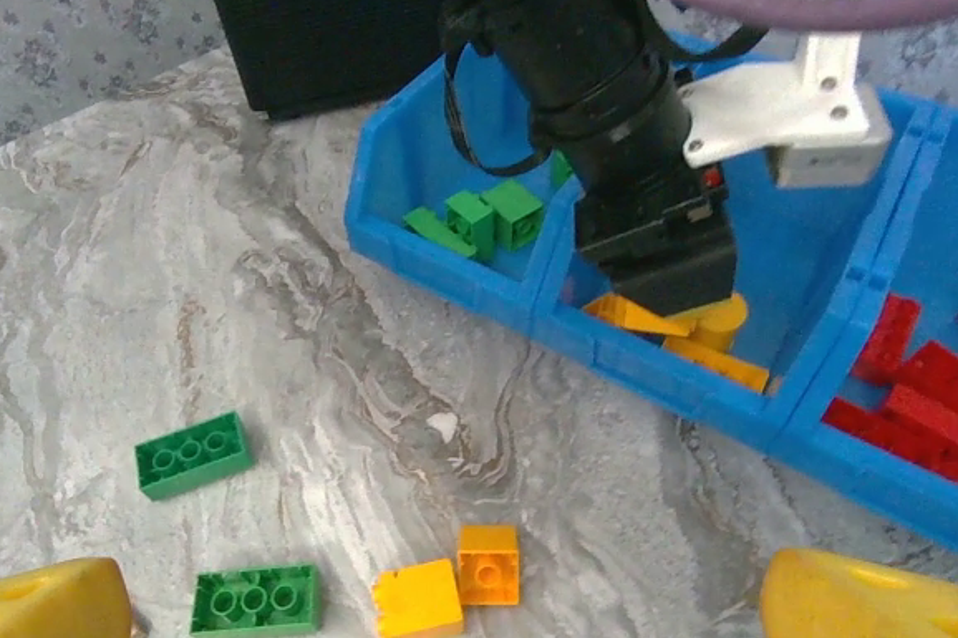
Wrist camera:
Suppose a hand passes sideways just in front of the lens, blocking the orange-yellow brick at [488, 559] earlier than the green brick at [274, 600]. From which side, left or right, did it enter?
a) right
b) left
a) right

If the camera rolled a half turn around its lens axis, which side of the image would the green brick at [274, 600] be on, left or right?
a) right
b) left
a) right

